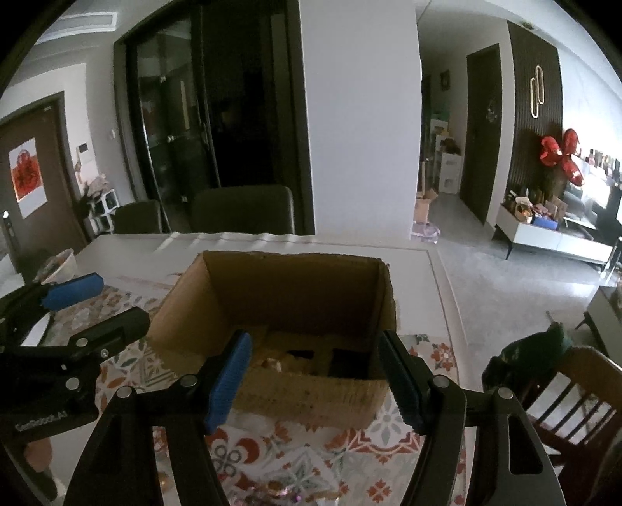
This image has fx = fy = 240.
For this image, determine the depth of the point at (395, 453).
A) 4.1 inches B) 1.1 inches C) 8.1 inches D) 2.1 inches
C
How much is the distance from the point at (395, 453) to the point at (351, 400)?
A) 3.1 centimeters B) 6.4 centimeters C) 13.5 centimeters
C
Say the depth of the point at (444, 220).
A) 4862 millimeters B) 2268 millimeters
B
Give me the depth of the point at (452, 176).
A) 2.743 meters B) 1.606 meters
A
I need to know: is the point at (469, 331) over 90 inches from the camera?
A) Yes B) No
B
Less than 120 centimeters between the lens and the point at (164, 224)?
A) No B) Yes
A
